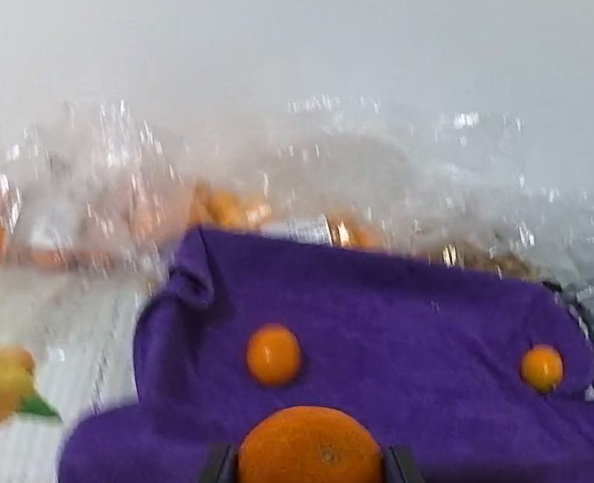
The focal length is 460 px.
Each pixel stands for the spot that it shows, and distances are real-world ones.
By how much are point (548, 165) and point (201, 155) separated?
0.397 metres

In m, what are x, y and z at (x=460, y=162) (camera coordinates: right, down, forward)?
(0.155, -0.081, 0.423)

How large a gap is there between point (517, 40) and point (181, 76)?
13.64 inches

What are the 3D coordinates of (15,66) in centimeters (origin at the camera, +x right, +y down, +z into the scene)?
(-27.7, -19.1, 38.0)

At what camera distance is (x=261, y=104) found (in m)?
0.433

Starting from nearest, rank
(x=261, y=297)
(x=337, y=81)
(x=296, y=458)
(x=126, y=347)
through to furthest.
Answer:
(x=296, y=458), (x=126, y=347), (x=261, y=297), (x=337, y=81)

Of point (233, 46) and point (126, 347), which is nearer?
point (126, 347)

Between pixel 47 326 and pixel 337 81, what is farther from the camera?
pixel 337 81

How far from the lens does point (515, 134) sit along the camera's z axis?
0.397m

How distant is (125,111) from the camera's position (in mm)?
350

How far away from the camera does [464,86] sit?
0.449 metres

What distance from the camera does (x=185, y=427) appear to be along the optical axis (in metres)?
0.195

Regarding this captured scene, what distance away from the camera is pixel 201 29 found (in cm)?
39.7

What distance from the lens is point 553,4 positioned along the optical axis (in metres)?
0.408

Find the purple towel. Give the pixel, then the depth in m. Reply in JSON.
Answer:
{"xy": [392, 410], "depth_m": 0.264}

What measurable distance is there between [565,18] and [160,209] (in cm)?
47.0

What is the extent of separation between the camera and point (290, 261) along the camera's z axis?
0.361m
